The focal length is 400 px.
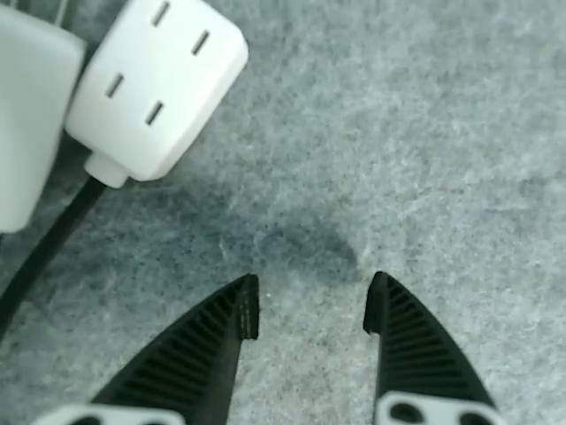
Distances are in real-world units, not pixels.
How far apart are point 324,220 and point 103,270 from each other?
2.99 inches

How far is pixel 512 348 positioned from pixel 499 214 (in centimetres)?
4.8

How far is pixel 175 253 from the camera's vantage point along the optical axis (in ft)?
0.441

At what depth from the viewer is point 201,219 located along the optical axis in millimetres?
133

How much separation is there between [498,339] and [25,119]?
15.7cm

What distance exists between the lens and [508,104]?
0.427 ft

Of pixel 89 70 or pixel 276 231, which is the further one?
pixel 276 231

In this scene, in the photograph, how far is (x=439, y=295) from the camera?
138 mm

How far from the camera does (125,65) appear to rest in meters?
0.106

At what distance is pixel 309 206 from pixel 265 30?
2.26 inches

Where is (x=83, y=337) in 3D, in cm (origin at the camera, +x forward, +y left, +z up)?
(13.7, 7.2, -4.3)

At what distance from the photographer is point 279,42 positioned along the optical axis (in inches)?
4.96

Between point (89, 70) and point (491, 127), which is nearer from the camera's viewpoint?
point (89, 70)

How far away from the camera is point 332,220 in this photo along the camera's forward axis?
0.440 feet

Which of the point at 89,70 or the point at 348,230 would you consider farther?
the point at 348,230

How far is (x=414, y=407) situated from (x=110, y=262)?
0.346ft

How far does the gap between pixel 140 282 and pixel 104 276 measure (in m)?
0.012

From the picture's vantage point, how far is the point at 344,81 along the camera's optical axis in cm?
12.8

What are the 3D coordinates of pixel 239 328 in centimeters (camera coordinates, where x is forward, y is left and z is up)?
(11.1, 1.5, -3.2)

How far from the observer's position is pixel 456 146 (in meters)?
0.132

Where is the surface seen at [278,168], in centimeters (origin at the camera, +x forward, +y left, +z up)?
(13.1, 0.5, 1.5)
